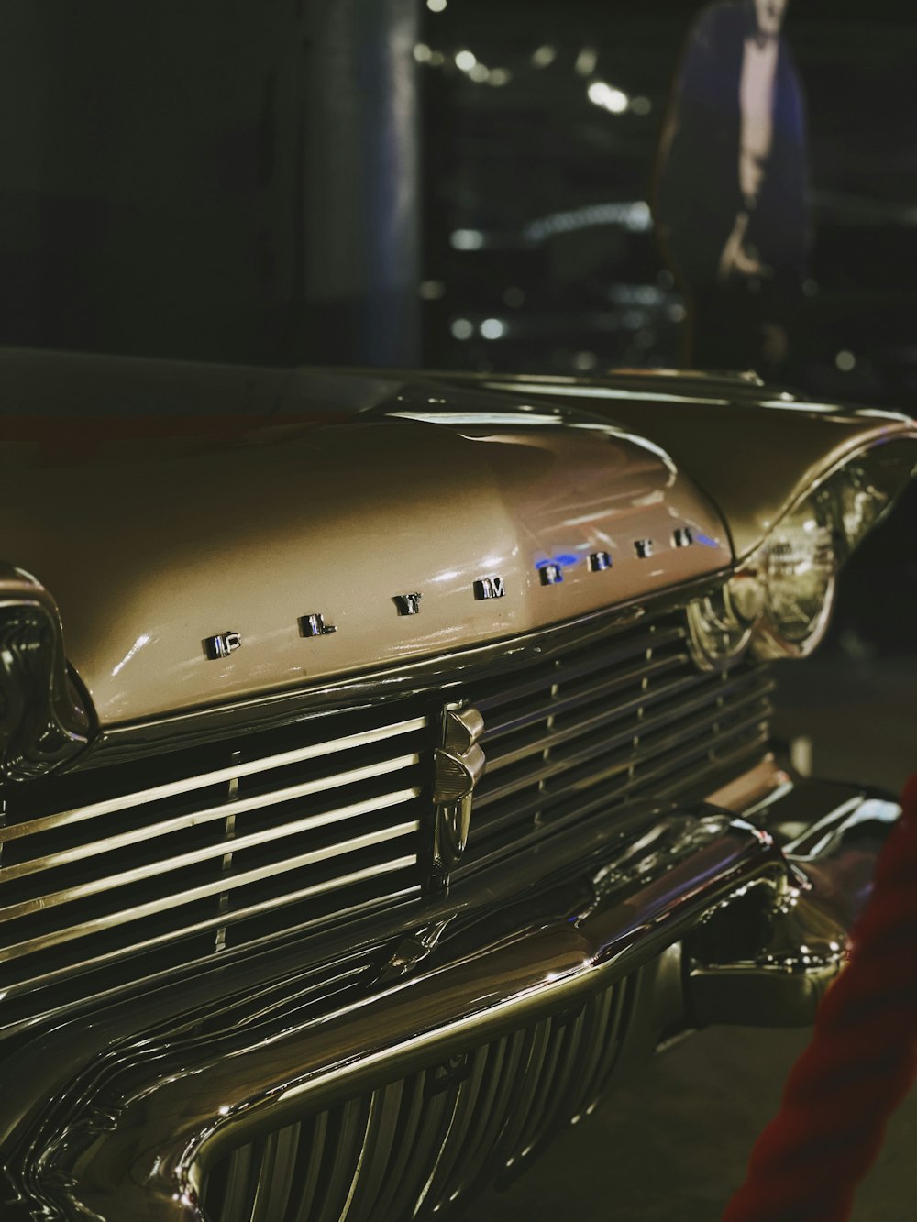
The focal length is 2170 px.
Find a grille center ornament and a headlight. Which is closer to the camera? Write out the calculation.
Grille center ornament: pixel (455, 787), depth: about 197.1 cm
Headlight: pixel (796, 566), depth: about 249.7 cm
Comparison: 197.1 < 249.7
Closer to the camera: grille center ornament
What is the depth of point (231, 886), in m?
1.830
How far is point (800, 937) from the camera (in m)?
2.263
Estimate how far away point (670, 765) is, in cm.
240.6
